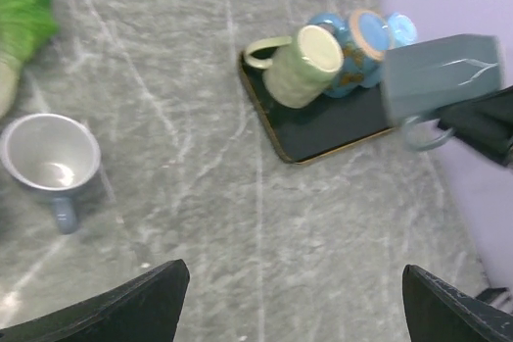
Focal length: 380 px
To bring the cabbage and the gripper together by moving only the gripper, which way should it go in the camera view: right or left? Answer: left
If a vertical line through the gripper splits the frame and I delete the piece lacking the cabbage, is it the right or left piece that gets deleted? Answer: right
